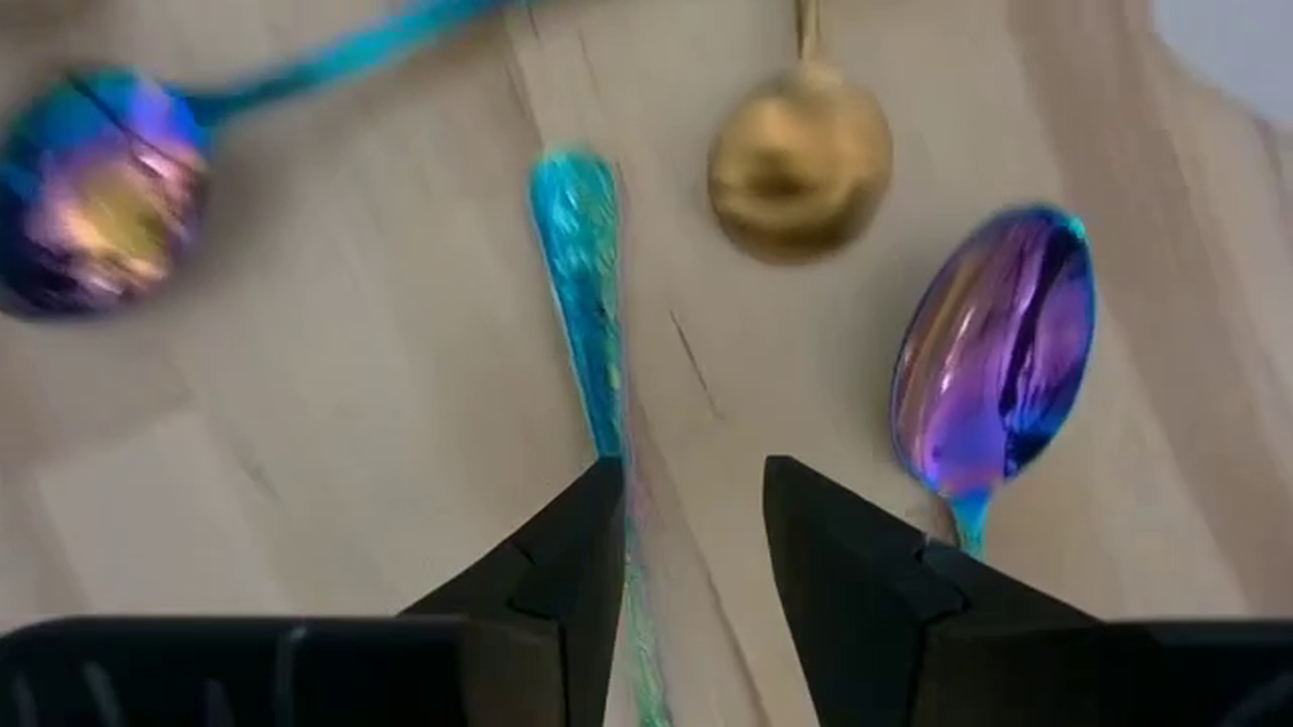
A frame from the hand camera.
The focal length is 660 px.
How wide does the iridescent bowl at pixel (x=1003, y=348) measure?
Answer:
The real width of the iridescent bowl at pixel (x=1003, y=348) is roughly 0.038 m.
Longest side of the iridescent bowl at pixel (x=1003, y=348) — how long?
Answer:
Physically, the iridescent bowl at pixel (x=1003, y=348) is about 0.060 m in length.
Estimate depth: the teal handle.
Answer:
The distance between the camera and the teal handle comes out to 0.142 m.
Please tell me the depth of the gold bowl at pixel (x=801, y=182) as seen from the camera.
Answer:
The gold bowl at pixel (x=801, y=182) is at a depth of 0.139 m.
